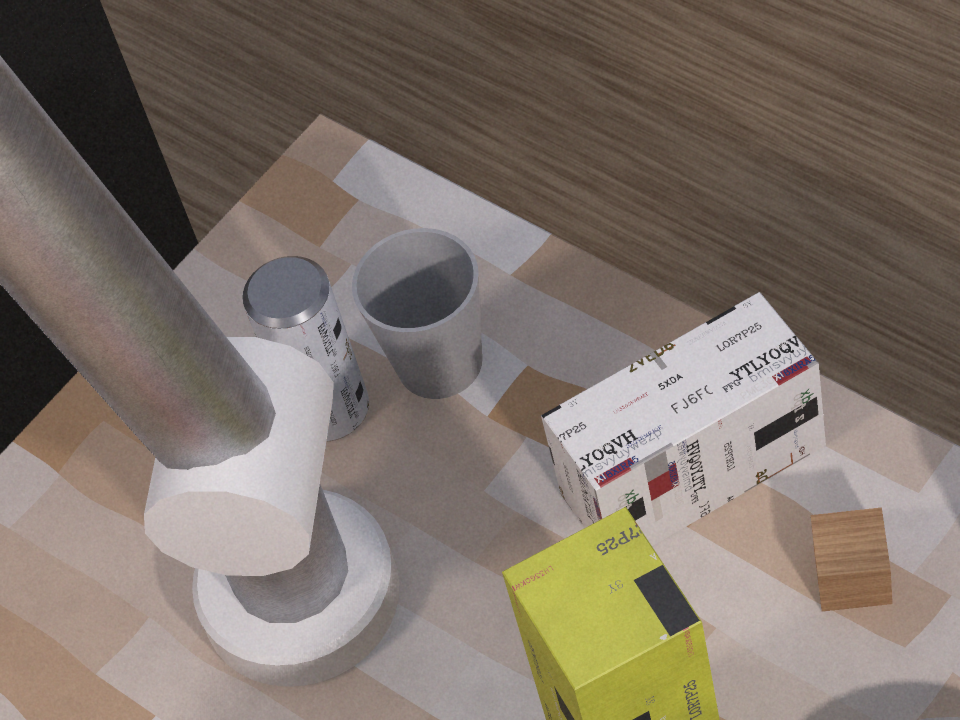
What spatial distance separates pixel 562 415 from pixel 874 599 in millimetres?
211

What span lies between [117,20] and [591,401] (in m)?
1.536

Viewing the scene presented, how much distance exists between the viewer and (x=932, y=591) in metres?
1.531

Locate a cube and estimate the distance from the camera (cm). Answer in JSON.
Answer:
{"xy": [852, 559], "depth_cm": 150.4}

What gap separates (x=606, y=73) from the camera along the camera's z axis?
2.782 meters

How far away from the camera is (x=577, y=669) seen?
1305 millimetres

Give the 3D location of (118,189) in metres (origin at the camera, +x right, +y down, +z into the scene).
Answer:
(-0.285, -0.134, 2.065)

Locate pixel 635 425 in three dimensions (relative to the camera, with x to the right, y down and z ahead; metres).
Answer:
(0.090, 0.038, 1.520)

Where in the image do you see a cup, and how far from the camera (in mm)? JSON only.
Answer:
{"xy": [421, 296], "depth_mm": 1667}

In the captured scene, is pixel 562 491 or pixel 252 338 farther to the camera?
pixel 562 491

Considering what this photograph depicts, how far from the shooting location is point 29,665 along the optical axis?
1.599 m

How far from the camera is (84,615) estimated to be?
1.613 meters

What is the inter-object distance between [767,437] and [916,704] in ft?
0.593

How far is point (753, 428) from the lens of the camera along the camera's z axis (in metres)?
1.540

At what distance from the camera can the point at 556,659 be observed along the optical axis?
51.60 inches

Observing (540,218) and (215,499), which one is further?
(540,218)

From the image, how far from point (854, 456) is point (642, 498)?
0.482ft

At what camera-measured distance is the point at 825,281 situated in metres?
2.585

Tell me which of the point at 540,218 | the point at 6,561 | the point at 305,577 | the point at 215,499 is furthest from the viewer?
the point at 540,218
